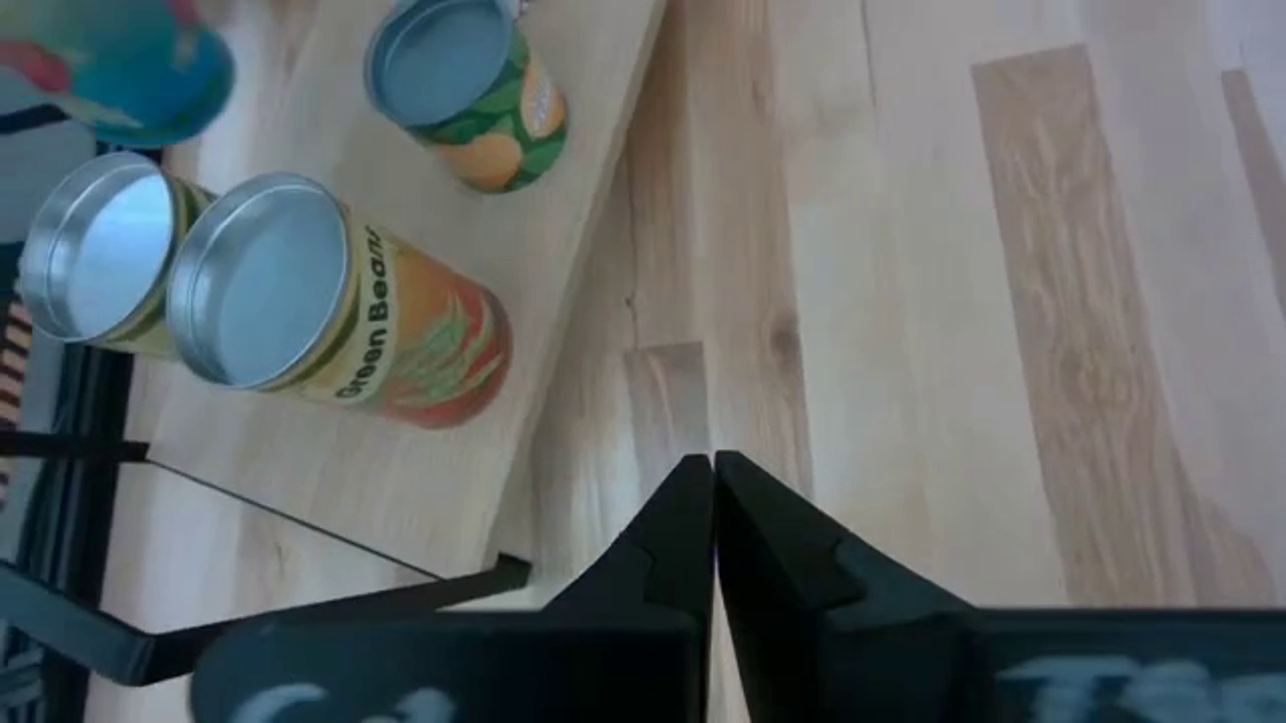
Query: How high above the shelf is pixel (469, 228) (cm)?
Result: 0 centimeters
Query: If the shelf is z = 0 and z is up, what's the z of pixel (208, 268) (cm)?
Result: 10 centimeters
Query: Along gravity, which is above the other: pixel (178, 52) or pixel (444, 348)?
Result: Pixel (178, 52)
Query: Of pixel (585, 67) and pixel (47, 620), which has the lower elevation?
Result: Pixel (585, 67)
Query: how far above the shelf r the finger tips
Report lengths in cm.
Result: 13 centimeters
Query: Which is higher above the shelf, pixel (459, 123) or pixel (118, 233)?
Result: Pixel (118, 233)
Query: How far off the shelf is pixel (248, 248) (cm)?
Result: 9 centimeters
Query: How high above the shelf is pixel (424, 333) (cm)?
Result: 6 centimeters
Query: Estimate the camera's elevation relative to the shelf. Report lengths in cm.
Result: 24 centimeters
